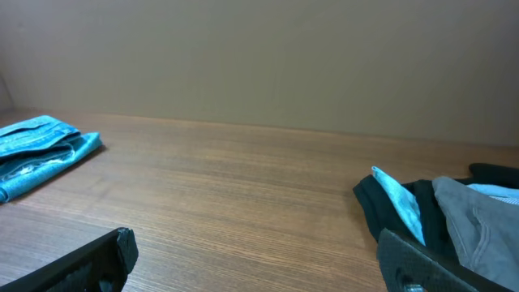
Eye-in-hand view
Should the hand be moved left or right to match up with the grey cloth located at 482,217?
Right
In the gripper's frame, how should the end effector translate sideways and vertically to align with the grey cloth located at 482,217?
272 mm to the right and 141 mm down
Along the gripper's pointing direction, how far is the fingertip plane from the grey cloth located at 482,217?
182 mm
